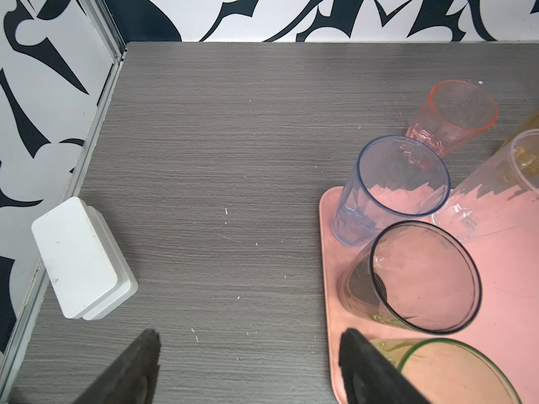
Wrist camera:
The along-axis distance from the fingertips to the small white box seen at (88,270) works out to 16.8 centimetres.
Distance from the claw tips to the salmon-pink rectangular tray seen at (527,327) is estimated at 41.3 centimetres.
Laterally, the small white box seen at (88,270) lies away from the gripper tips by 18.8 centimetres to the left.
